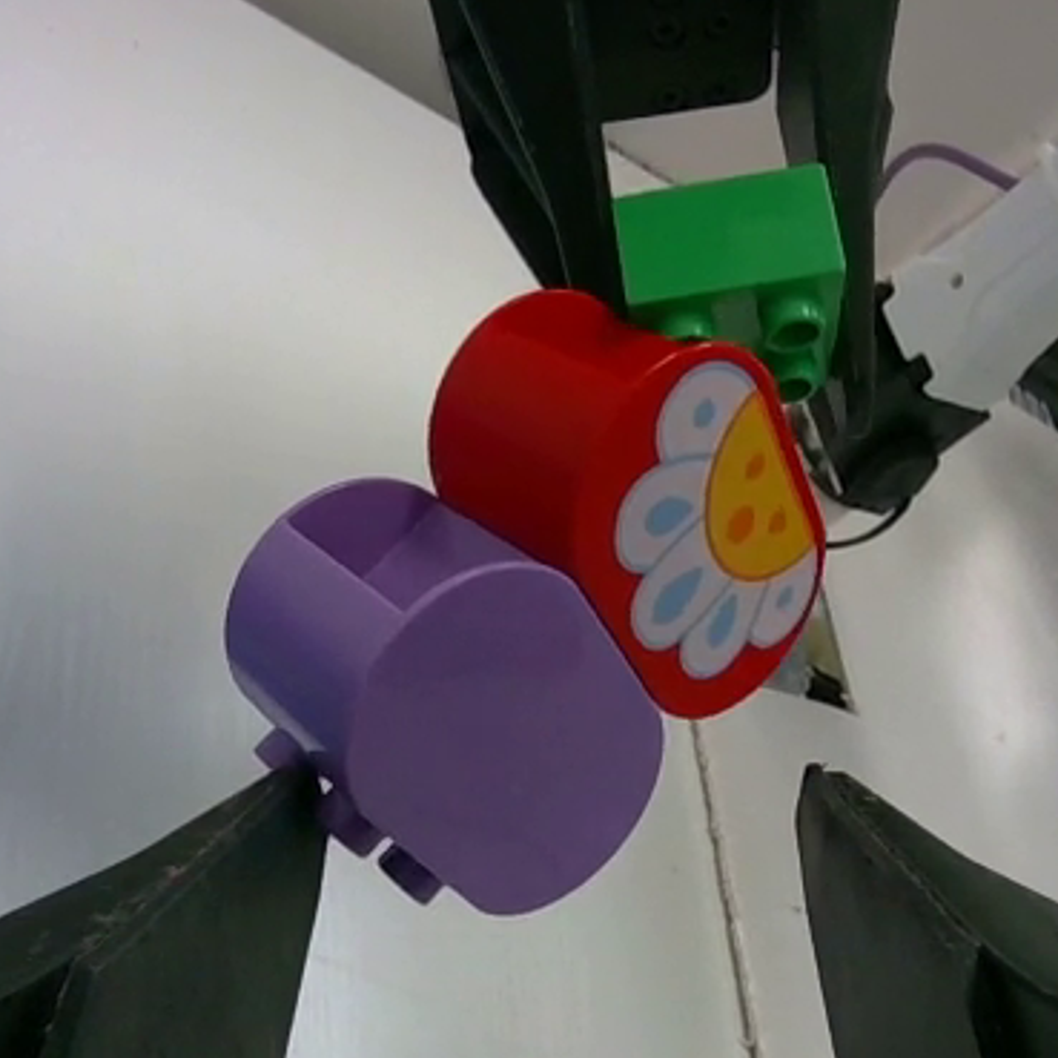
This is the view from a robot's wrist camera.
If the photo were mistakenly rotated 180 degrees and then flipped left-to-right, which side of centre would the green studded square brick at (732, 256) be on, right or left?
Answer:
right
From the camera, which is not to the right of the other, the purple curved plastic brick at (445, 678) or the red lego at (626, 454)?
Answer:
the purple curved plastic brick
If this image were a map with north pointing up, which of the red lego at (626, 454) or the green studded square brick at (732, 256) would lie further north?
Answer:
the green studded square brick
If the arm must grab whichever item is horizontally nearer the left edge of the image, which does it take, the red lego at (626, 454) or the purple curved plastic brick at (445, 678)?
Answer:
the purple curved plastic brick
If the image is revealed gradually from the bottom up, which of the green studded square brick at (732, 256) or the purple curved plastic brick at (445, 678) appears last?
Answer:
the green studded square brick
